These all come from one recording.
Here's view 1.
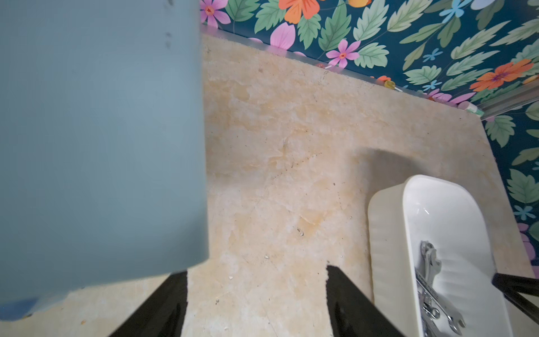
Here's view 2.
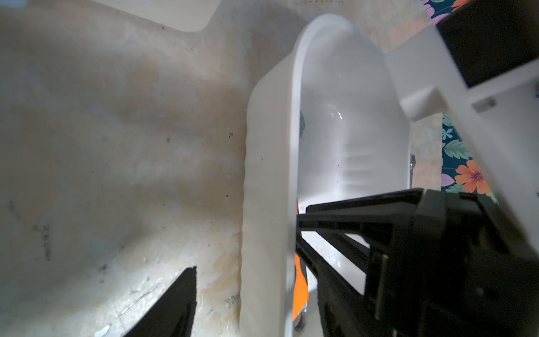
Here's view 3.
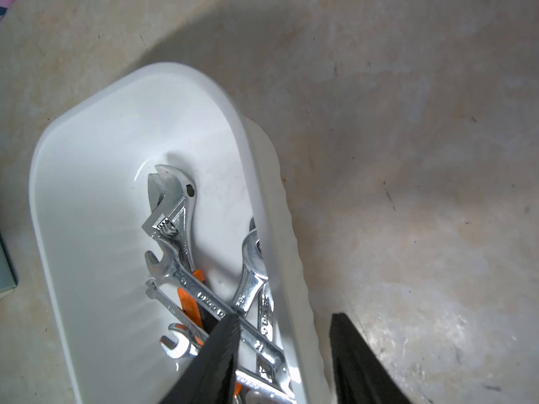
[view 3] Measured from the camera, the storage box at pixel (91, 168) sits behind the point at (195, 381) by 10cm.
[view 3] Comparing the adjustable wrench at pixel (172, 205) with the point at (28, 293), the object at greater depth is the point at (28, 293).
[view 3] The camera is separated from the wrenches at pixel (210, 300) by 17cm.
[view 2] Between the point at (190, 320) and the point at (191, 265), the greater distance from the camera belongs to the point at (191, 265).
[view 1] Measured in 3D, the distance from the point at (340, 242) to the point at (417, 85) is 42cm.
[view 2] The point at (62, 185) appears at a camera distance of 9cm.
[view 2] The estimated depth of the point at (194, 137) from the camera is 13cm.
